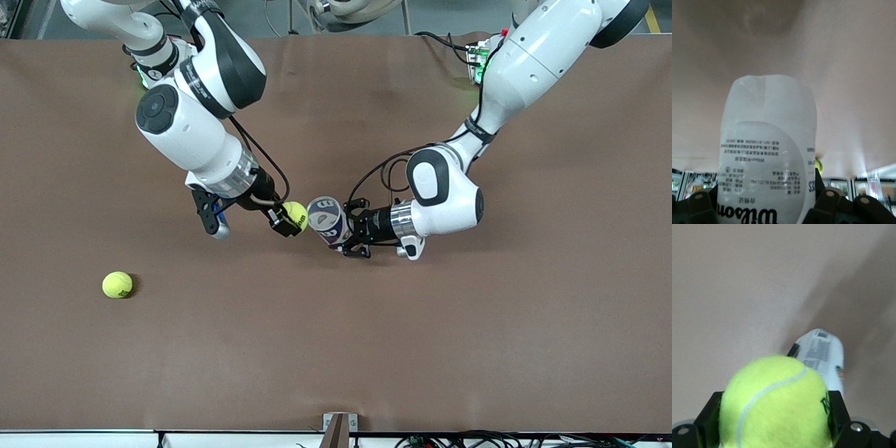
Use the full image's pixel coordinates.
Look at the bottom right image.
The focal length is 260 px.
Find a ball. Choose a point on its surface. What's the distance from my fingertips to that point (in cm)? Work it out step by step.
Where the fingertips would meet: pixel (776, 401), depth ≈ 16.4 cm
Ball: pixel (777, 412), depth ≈ 12.0 cm
Forward = object depth - fingertip depth = 12.0 - 16.4 = -4.4 cm
Right of the fingertips ≈ 0.3 cm
Down from the fingertips ≈ -1.1 cm
Total distance = √(forward² + right² + down²) = √((-4.4)² + 0.3² + (-1.1)²) = 4.5 cm
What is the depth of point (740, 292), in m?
0.464
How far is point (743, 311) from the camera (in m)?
0.478
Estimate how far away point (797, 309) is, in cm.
44.6
